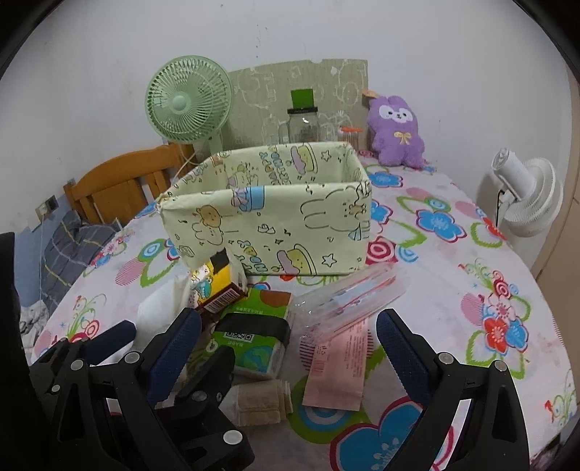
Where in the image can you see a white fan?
[525,196]

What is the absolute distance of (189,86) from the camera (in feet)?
1.086

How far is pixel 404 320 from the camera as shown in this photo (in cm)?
16.4

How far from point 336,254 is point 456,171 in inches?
26.85

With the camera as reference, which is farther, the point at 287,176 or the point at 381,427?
the point at 287,176

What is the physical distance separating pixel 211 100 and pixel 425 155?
24.03 inches

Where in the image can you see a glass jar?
(302, 123)

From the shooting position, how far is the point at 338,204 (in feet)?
0.534

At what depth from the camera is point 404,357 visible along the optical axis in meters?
0.077

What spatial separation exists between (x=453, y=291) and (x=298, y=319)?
15.6 centimetres

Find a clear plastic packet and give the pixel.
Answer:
(347, 301)

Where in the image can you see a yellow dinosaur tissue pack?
[214, 286]

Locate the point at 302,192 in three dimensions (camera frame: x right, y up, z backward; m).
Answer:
(0.010, 0.041, -0.160)

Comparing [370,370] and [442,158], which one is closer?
[370,370]

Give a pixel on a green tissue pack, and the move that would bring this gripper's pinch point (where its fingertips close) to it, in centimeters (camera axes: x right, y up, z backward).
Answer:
[253, 337], offset (-2.5, -2.6, -1.6)

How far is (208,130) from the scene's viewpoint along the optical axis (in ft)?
1.392

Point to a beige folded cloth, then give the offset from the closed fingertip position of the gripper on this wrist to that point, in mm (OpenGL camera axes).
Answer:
(261, 402), offset (-18, -59, 16)

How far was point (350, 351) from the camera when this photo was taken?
0.144 metres

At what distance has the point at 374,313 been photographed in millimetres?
174

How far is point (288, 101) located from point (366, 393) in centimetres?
65.7

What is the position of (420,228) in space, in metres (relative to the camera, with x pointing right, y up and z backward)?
(0.176, 0.026, -0.259)

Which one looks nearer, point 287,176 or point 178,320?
point 178,320

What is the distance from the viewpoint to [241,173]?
30.5cm
